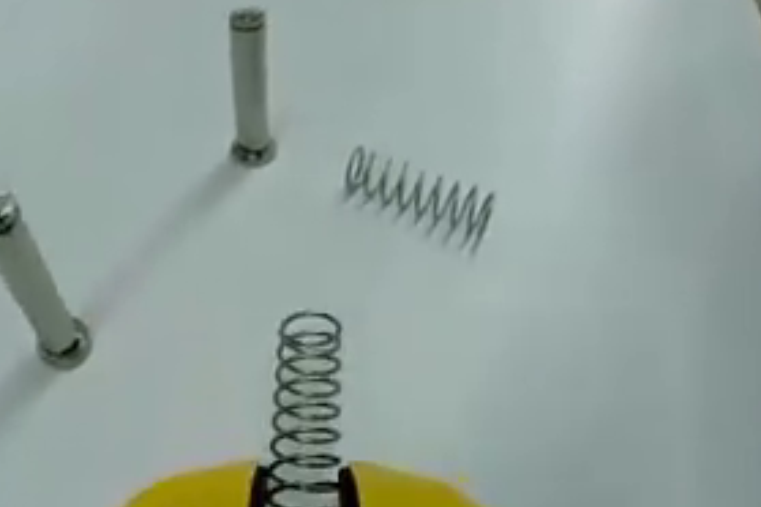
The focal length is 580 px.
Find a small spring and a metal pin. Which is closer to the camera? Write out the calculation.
Small spring: at (440, 203), depth: about 20.0 cm
Metal pin: at (64, 339), depth: about 14.7 cm
Compare the depths: 14.7 < 20.0
Closer to the camera: metal pin
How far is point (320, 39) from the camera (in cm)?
28.1
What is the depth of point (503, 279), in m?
0.18
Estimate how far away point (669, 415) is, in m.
0.14
